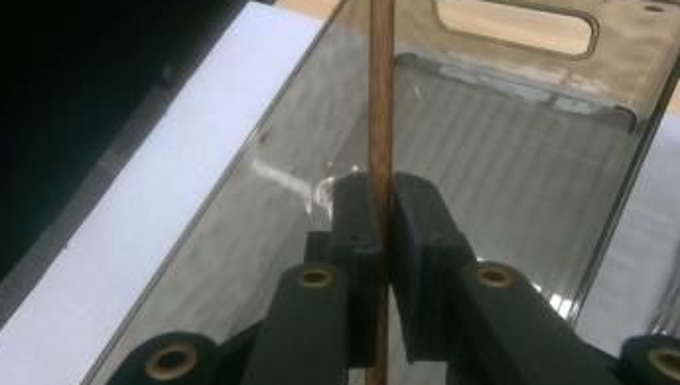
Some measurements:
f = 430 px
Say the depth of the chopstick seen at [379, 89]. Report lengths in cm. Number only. 9.1
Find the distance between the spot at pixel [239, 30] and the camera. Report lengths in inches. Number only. 14.0
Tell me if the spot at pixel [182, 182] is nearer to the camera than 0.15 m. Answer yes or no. No.
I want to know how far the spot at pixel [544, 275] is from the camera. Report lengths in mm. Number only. 207
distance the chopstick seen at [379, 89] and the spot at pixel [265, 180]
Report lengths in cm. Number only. 14.7
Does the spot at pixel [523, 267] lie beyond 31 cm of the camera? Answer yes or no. No.
